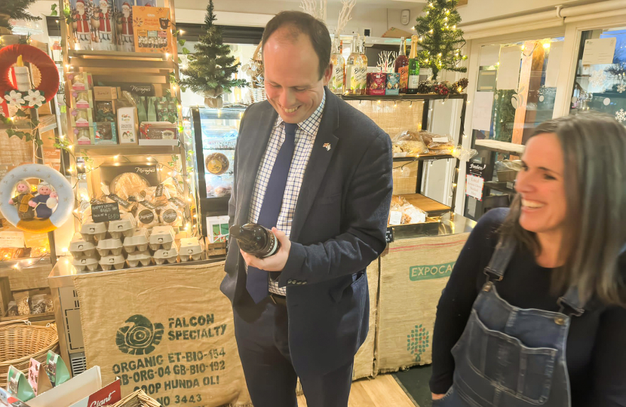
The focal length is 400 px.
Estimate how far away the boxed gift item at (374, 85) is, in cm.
233.4
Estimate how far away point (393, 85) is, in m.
2.350
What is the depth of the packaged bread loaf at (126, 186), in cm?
227.3
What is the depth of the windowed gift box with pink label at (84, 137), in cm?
201.2
